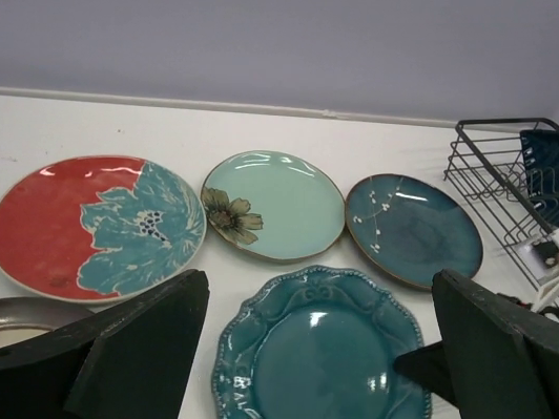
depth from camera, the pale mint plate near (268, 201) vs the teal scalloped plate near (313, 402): farther
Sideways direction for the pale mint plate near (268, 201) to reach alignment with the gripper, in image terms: right.
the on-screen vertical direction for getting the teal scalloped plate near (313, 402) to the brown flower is up
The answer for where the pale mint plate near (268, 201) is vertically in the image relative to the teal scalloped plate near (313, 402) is up.
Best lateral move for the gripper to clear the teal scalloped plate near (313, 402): right.
